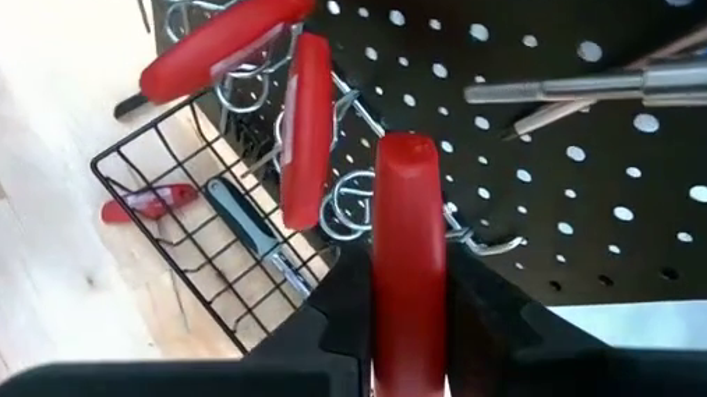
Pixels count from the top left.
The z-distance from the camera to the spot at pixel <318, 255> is 40.8 cm.
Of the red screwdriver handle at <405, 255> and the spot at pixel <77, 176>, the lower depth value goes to the red screwdriver handle at <405, 255>.
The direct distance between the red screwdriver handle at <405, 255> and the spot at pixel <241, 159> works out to 34.1 cm.
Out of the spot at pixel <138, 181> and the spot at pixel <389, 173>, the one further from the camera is the spot at pixel <138, 181>.
